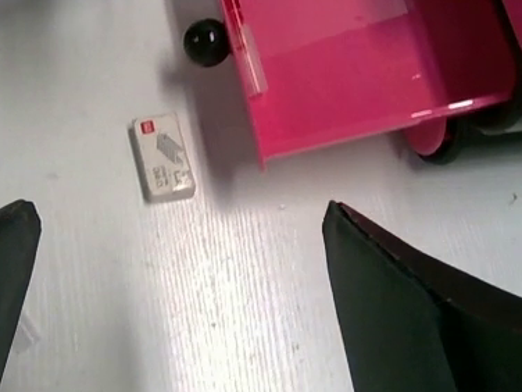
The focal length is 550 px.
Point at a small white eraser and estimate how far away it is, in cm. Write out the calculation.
Location: (161, 153)
Edges: (154, 117), (172, 201)
Span in pixels = sqrt((172 - 154)^2 + (201 - 117)^2) = 86 px
True span ≈ 5.7 cm
Depth = focal length * true span / span in pixels = 550 * 5.7 / 86 = 36.5 cm
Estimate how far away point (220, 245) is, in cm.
35.1
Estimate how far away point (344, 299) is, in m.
0.134
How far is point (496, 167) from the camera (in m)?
0.402
